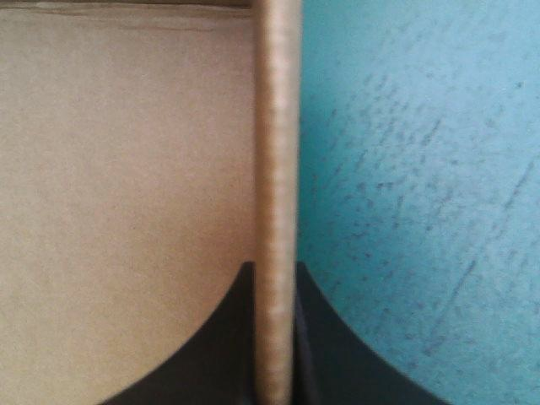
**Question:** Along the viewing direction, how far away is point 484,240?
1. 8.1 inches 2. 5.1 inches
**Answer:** 1

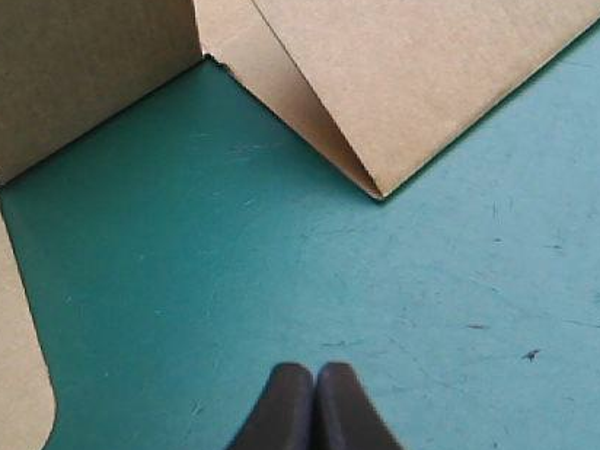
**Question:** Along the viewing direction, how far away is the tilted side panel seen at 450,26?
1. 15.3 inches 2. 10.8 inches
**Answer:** 2

